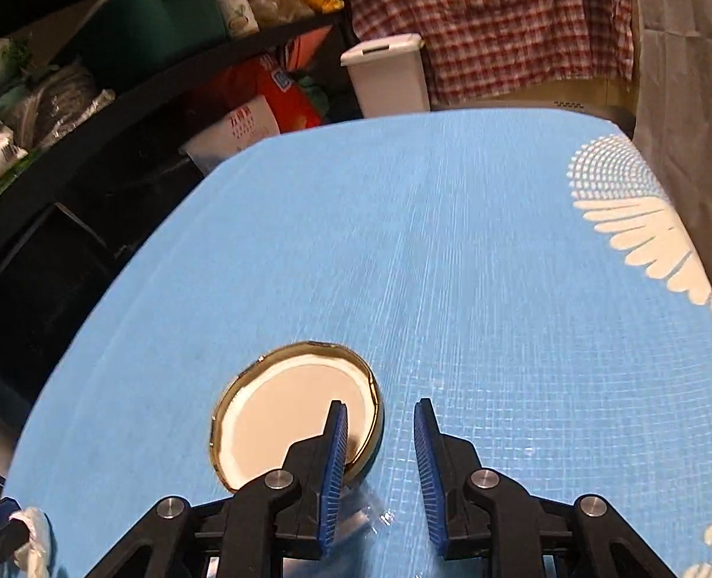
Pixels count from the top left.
In the comparison between the point at (492, 338) and the point at (465, 433), the closer to the camera is the point at (465, 433).
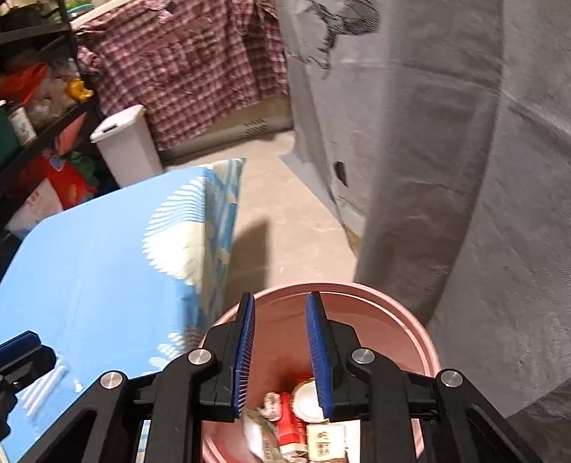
In the comparison between the point at (483, 219) and the point at (389, 344), the closer to the camera is the point at (483, 219).
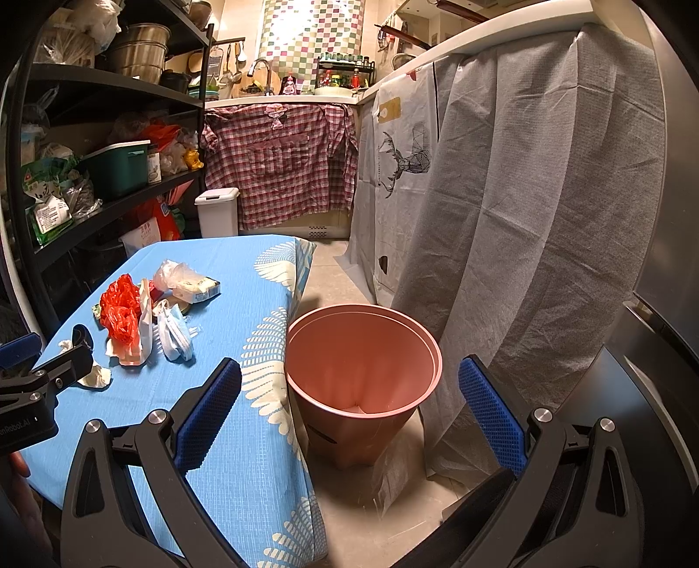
In the comparison between the point at (228, 495) and the point at (291, 246), the closer to the camera is the point at (228, 495).
